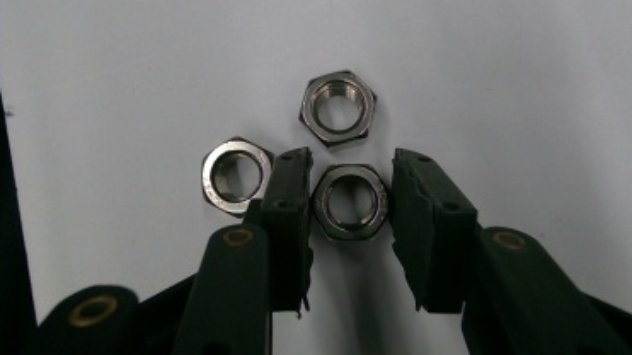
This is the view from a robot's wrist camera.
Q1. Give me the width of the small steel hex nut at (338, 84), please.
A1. Approximately 2.2 cm

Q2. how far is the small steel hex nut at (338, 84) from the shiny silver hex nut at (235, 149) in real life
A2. Approximately 3.5 cm

